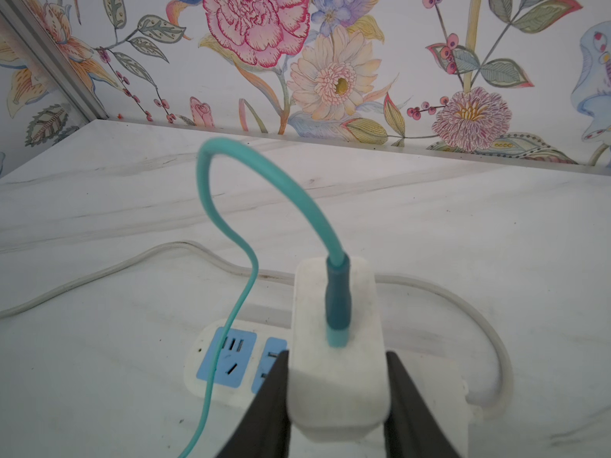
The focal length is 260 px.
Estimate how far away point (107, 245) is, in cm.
30.1
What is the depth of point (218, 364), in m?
0.18
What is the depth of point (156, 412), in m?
0.19
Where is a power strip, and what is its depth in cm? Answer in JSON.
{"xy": [254, 343], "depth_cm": 18.8}
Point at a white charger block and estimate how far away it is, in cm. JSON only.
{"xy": [337, 383], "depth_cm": 7.5}
